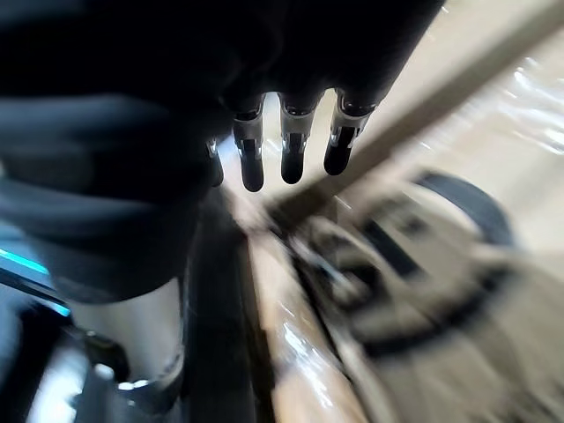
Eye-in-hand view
Q1. Estimate depth: the spot at (553, 344).
(A) 13.4 centimeters
(B) 18.9 centimeters
A1. A

Q2. Quick check: how far is the spot at (321, 75) from the spot at (516, 212)?
(A) 26.2 centimeters
(B) 52.4 centimeters
(C) 18.5 centimeters
(D) 37.1 centimeters
A2. C

Q3. Looking at this photo, what's the depth of the spot at (531, 406)?
(A) 26.1 centimeters
(B) 12.6 centimeters
(C) 6.1 centimeters
A3. B

Q4. whats closer to the camera the spot at (496, 265) or the spot at (286, 89)
(A) the spot at (286, 89)
(B) the spot at (496, 265)
A4. A

